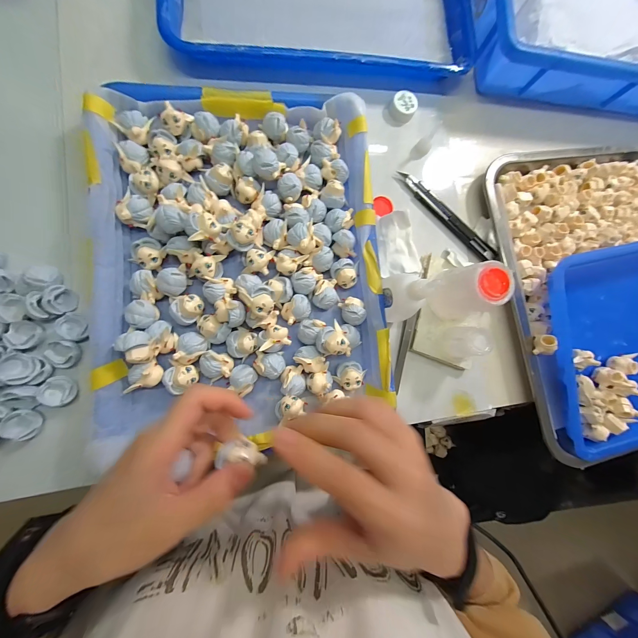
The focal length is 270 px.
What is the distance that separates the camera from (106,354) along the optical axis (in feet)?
0.719

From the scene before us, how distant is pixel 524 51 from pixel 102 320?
47.8 centimetres

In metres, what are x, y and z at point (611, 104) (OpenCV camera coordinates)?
(0.367, -0.269, 0.341)

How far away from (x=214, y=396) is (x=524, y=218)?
370 millimetres

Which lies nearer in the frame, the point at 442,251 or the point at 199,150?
the point at 199,150

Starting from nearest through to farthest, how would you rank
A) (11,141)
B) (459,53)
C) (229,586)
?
(229,586), (459,53), (11,141)

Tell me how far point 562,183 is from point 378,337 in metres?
0.302

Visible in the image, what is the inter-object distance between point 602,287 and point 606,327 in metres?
0.047

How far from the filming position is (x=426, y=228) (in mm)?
310

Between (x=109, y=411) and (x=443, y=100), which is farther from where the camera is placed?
(x=443, y=100)

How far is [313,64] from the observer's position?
28.1 cm

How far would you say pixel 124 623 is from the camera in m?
0.155

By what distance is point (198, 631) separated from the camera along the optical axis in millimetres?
148

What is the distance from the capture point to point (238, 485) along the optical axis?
0.163m

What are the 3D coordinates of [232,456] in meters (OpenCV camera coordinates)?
(-0.055, 0.088, 0.173)

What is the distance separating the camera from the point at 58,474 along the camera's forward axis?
0.225 metres

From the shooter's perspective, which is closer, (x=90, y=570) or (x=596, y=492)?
(x=90, y=570)

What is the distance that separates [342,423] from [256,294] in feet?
0.426

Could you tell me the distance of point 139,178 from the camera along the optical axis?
0.239m

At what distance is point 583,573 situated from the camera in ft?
3.572

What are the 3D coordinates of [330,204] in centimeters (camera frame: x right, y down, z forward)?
(1.1, -11.6, 27.5)

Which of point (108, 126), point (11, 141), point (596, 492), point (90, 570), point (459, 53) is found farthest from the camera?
point (596, 492)

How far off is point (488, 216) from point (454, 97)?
158 millimetres
